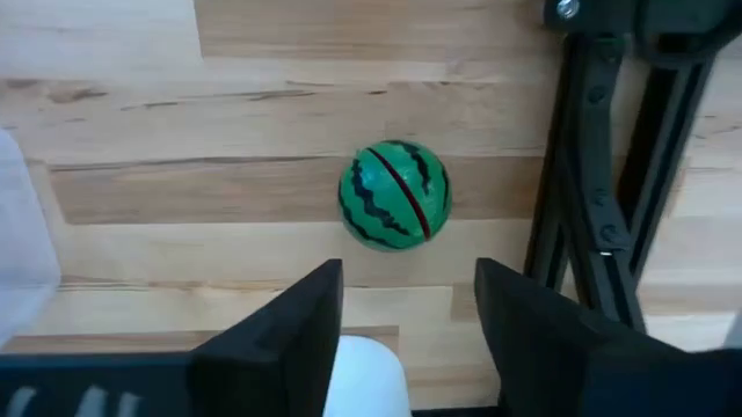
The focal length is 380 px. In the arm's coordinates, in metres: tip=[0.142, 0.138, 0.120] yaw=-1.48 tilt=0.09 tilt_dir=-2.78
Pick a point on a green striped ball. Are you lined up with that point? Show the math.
Green striped ball: pixel (394, 194)
Going straight down, the gripper lands at: (396, 179)
Offset right in the picture ≈ -0.001 m
Offset up in the picture ≈ -0.007 m
Picture right, in the arm's axes = (cos(yaw), sin(yaw)) = (cos(-1.48), sin(-1.48)) = (0.091, -0.996)
Picture up, in the arm's axes = (-sin(yaw), cos(yaw)) = (0.996, 0.091)
Move = offset right · picture right + offset up · picture up = -0.001 · (0.091, -0.996) + (-0.007) · (0.996, 0.091) = (-0.007, 0.000) m
New position = tip + move = (0.142, 0.138) + (-0.007, 0.000) = (0.135, 0.138) m
Length of the move = √((-0.007)² + 0.000²) = 0.007 m
Lined up (within 0.02 m)? 0.007 < 0.02, so yes
